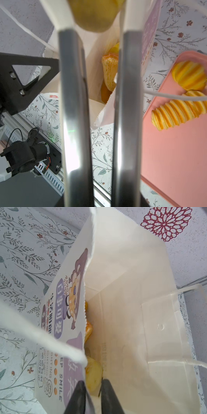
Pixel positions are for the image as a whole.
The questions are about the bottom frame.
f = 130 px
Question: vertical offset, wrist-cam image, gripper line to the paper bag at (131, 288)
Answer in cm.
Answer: up 2.3 centimetres

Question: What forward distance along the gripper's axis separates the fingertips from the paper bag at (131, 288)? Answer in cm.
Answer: 15.4 centimetres

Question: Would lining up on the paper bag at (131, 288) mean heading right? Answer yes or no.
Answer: yes

